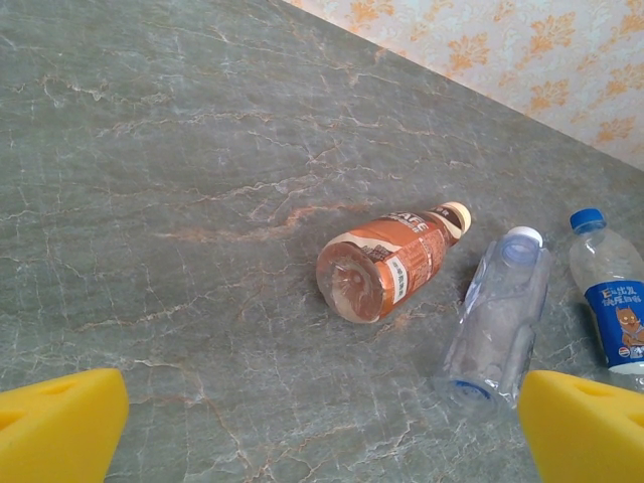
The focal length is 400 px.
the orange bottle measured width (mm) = 53
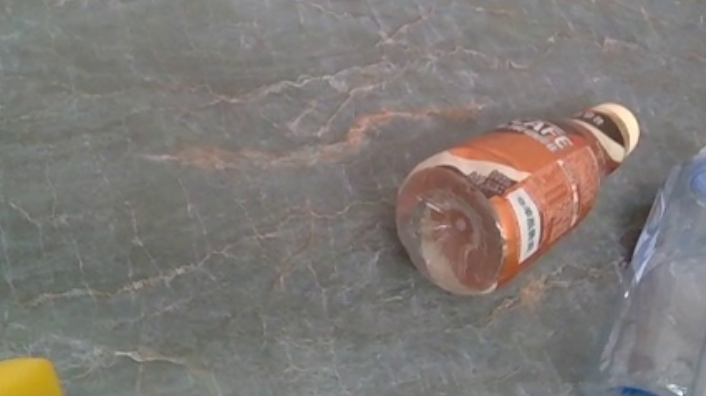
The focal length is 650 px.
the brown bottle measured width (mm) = 53
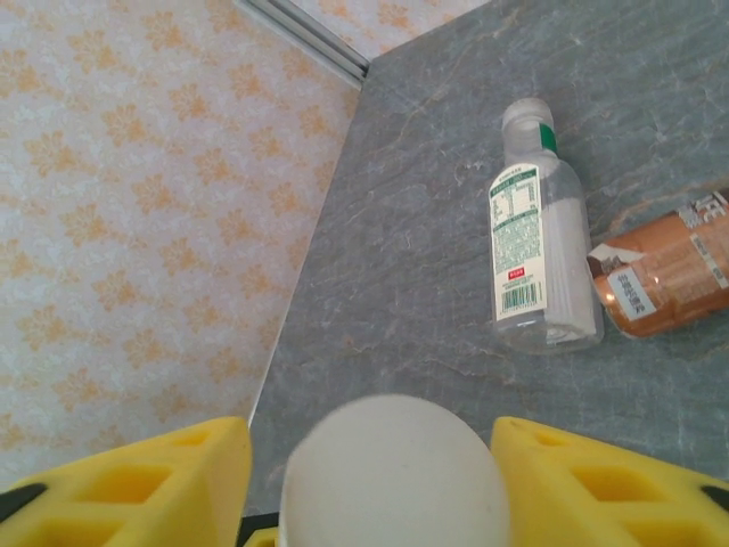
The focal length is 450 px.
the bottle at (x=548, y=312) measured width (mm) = 63
